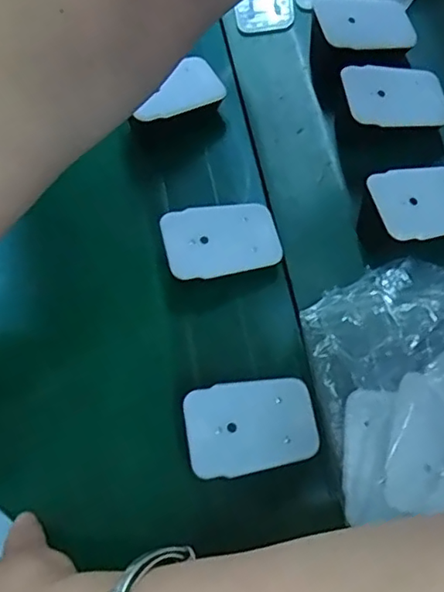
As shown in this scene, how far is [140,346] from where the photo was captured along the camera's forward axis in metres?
0.408

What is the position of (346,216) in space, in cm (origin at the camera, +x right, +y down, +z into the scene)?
(8.1, -5.2, 35.6)

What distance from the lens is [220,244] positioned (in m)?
0.332

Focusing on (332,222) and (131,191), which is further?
(131,191)

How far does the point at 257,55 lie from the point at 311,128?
0.075 meters

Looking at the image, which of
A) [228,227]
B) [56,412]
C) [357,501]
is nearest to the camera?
[357,501]

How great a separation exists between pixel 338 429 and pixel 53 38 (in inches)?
9.35

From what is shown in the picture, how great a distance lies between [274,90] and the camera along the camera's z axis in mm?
394

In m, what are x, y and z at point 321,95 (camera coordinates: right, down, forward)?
(0.072, -0.146, 0.395)

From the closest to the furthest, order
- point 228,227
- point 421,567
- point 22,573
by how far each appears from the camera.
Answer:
point 421,567
point 22,573
point 228,227

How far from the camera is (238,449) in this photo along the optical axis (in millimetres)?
296

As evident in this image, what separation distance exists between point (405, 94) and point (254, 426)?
0.740ft

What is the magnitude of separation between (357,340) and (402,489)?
0.262ft

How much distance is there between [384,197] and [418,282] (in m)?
0.051

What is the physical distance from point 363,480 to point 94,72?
0.776ft

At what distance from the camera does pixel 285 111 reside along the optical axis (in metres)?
0.385

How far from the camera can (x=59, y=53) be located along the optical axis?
0.671 feet

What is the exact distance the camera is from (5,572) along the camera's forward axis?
0.240 metres

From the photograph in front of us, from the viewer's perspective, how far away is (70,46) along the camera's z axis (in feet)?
0.669

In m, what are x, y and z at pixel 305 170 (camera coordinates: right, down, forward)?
(0.056, -0.084, 0.365)

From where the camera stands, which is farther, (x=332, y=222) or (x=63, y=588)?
(x=332, y=222)

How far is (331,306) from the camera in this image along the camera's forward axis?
0.326m

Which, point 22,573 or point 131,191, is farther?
point 131,191
